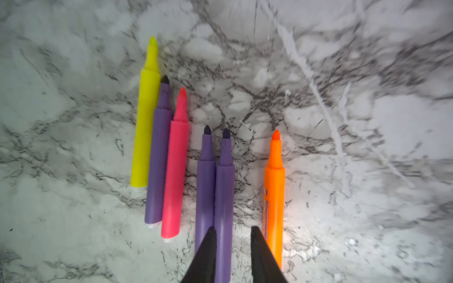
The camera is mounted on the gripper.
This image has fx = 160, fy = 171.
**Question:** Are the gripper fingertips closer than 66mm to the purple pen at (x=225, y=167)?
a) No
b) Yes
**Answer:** b) Yes

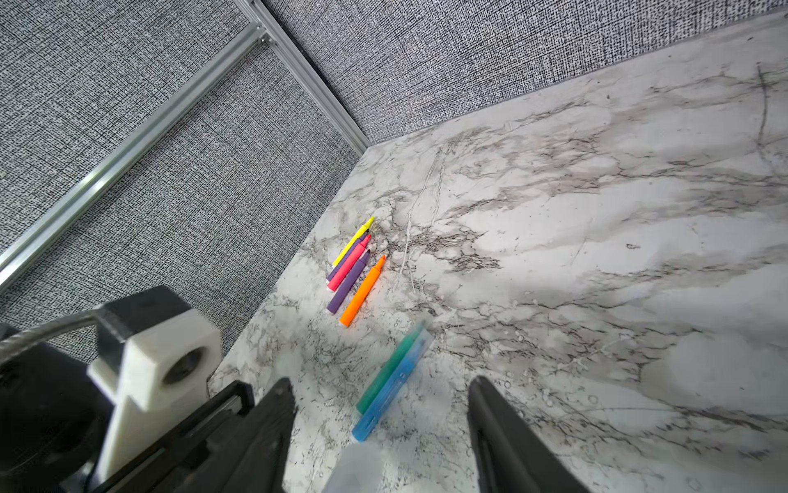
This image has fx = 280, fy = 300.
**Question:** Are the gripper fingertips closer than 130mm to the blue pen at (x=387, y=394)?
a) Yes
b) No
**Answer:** b) No

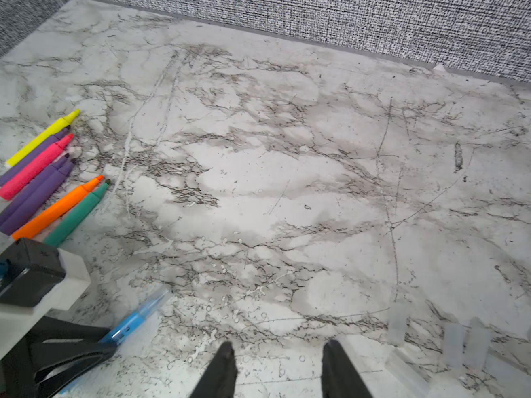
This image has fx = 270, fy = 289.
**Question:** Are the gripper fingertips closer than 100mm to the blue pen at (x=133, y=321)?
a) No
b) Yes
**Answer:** a) No

